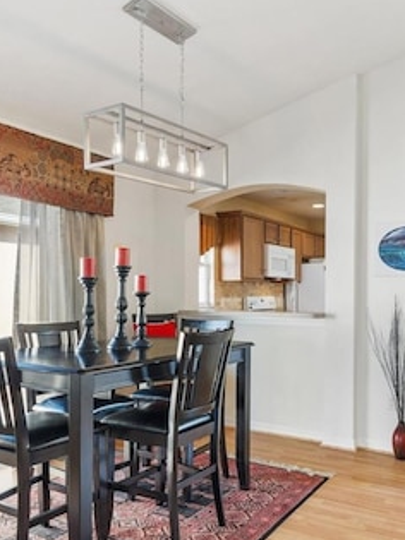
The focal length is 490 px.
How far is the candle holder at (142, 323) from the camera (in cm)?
298.2
